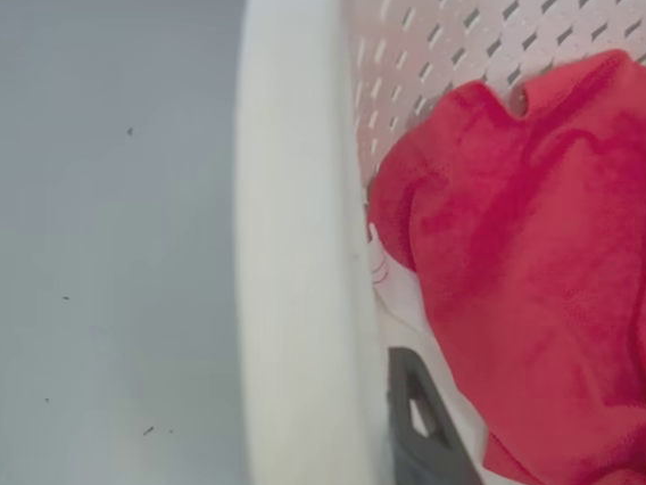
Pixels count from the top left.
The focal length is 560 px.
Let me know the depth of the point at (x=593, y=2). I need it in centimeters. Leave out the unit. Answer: 16.3
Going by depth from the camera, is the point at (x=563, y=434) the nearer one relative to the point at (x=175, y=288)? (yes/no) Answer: yes
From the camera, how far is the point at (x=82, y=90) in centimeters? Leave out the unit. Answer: 22.2
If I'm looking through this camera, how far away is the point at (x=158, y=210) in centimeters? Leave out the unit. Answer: 21.5
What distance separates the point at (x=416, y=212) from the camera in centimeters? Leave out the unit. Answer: 19.5
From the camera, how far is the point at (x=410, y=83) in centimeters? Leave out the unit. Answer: 17.1
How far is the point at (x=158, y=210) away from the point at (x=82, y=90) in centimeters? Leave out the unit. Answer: 5.5
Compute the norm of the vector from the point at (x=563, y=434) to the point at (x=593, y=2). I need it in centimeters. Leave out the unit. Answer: 13.4
